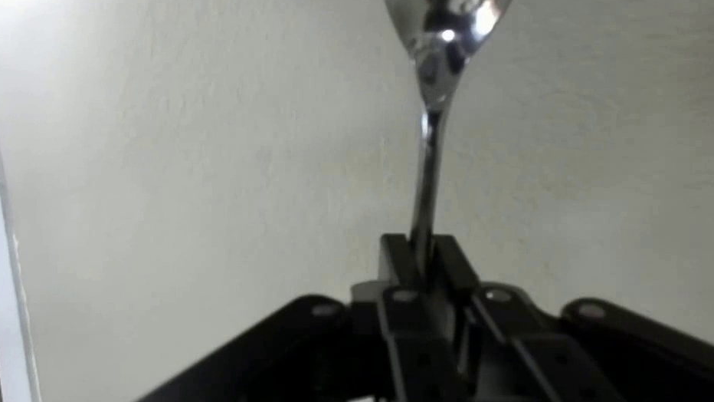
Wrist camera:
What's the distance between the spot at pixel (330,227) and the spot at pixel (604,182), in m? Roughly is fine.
About 0.17 metres, straight-line.
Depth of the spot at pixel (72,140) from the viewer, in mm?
Somewhere near 481 millimetres.
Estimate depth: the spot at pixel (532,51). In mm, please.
Its depth is about 330 millimetres.
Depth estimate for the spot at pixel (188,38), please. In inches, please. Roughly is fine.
Somewhere near 17 inches.
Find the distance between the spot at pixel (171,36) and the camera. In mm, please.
It's roughly 439 millimetres from the lens.
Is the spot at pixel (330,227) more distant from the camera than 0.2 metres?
yes
